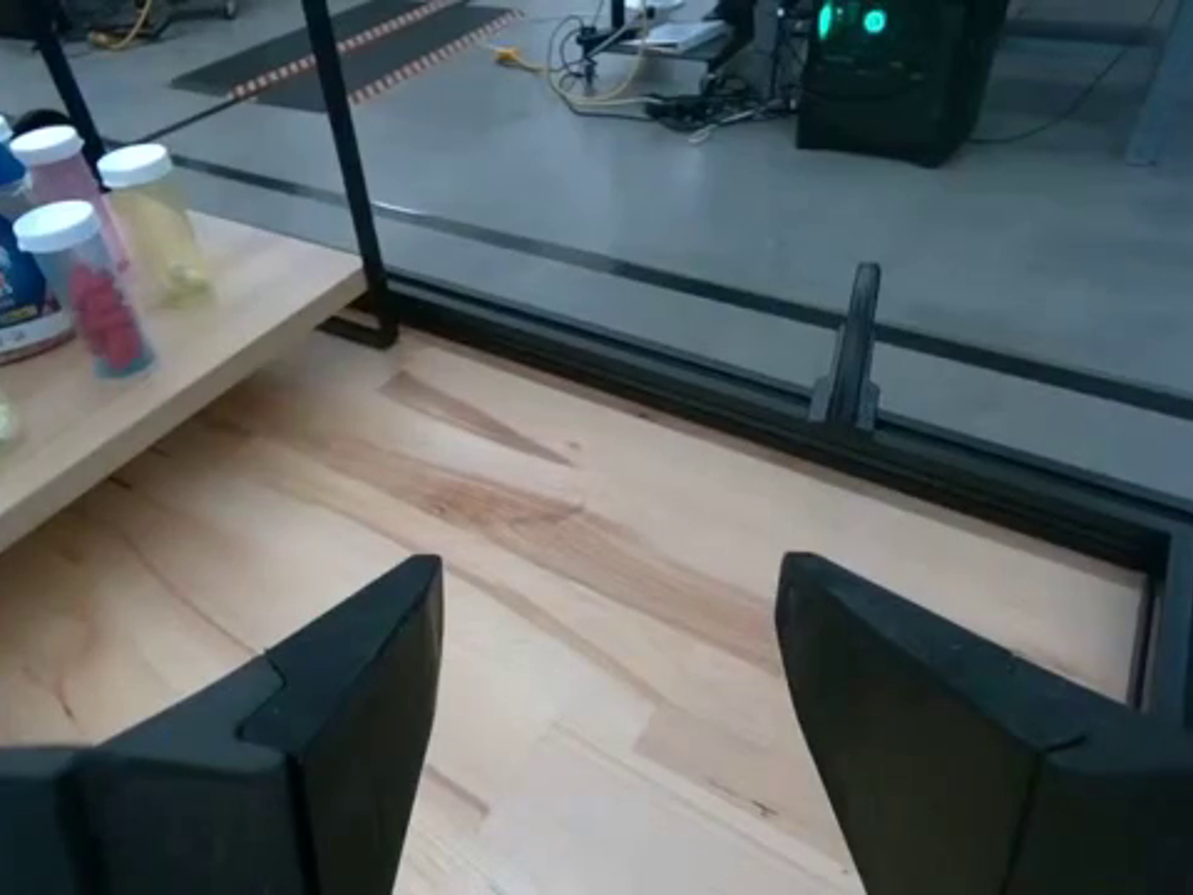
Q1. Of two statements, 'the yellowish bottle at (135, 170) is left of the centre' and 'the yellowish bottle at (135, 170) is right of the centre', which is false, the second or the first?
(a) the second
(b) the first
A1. a

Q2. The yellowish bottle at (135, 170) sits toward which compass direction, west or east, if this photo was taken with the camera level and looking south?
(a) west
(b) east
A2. b

